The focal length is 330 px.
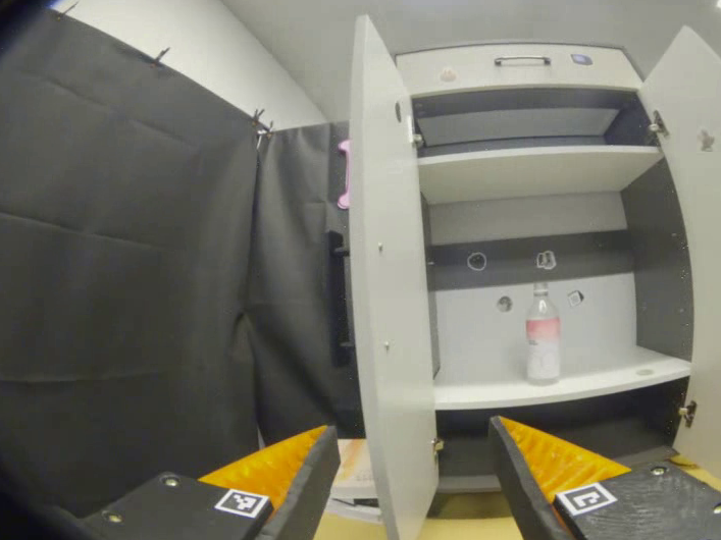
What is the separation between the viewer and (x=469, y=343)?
2.606ft

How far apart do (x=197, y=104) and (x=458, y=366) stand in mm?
1446

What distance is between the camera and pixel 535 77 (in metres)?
0.51

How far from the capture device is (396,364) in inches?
13.33

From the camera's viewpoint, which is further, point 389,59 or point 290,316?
point 290,316

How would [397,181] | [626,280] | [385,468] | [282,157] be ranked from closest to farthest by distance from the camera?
[385,468], [397,181], [626,280], [282,157]

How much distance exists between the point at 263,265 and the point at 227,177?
451 mm

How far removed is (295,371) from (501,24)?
7.813 ft

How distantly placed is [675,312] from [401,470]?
2.087ft

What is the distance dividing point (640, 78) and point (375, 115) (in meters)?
0.68

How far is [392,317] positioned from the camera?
34.3 centimetres

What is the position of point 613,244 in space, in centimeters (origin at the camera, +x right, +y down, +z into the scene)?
(66.3, -7.7, 67.1)

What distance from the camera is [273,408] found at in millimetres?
1134

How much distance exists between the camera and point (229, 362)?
1079mm

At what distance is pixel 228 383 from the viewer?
1046 mm

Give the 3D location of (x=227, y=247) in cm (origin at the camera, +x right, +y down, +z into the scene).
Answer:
(-51.1, -9.6, 117.8)

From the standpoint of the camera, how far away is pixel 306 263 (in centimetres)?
118.4

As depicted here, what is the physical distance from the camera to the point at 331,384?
3.671ft

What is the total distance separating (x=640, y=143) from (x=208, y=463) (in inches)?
64.02

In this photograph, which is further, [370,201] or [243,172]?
[243,172]

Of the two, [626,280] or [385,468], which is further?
[626,280]

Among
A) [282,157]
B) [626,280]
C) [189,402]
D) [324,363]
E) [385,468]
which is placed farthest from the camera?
[282,157]

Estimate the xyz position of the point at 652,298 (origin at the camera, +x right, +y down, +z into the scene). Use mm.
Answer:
(682, 82, 541)
